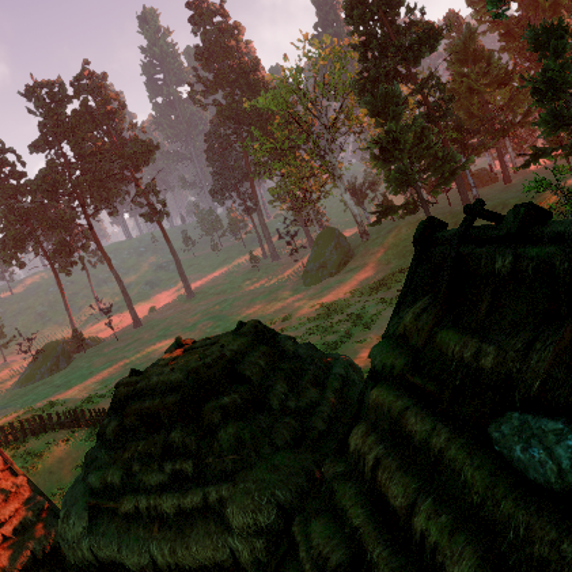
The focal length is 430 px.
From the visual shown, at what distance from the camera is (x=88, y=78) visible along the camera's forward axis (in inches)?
2276

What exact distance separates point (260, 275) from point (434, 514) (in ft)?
208

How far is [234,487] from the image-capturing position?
8.30 meters

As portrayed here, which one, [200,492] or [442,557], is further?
[200,492]

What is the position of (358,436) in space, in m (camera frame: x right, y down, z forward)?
(1.02, 2.24, 6.74)

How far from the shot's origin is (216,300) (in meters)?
58.8

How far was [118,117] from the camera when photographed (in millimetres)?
60242

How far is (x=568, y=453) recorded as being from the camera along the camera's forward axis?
3671 millimetres

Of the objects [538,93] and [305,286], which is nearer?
[538,93]

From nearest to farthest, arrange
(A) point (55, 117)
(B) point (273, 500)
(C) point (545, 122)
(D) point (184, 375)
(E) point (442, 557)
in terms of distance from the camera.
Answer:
(E) point (442, 557), (B) point (273, 500), (D) point (184, 375), (C) point (545, 122), (A) point (55, 117)

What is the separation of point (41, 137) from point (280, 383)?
60.8m

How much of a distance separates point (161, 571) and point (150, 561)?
1.30 m

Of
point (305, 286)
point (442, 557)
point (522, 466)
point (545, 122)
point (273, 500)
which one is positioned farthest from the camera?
point (305, 286)

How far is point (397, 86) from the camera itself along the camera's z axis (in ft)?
111

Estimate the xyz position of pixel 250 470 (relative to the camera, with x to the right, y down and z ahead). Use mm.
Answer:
(-739, 3559, 8480)

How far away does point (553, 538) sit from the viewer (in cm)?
356

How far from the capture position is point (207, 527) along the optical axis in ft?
27.5

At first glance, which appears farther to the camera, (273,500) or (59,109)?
(59,109)

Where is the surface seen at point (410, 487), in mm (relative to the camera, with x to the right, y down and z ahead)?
(1383, 2287, 5242)

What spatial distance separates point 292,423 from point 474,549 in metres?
5.71

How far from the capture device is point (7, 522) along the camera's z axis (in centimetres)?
1228

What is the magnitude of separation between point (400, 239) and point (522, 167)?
586 inches

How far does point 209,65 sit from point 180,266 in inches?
1179
